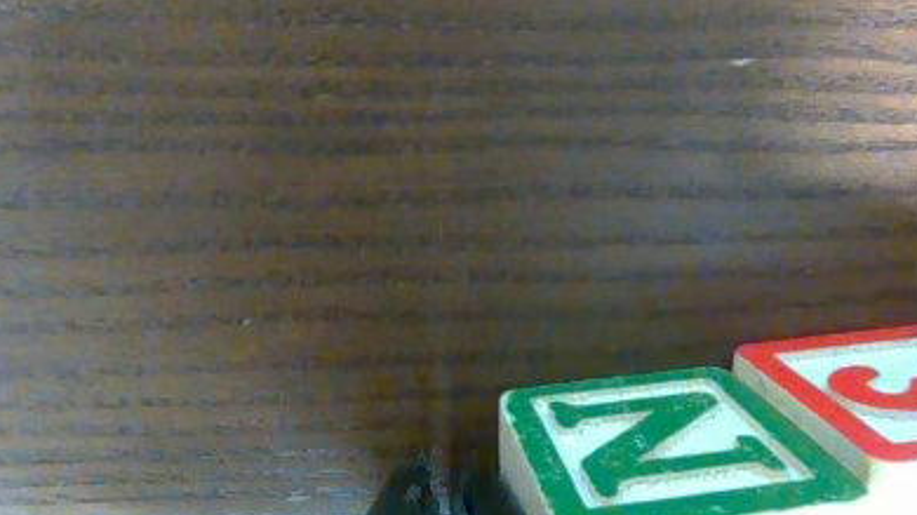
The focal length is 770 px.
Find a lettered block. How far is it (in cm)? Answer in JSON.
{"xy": [680, 492], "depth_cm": 7.3}
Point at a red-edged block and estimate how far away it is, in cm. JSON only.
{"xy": [904, 393], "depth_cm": 8.3}
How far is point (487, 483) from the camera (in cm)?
8.5
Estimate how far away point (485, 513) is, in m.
0.078
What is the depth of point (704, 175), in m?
0.091
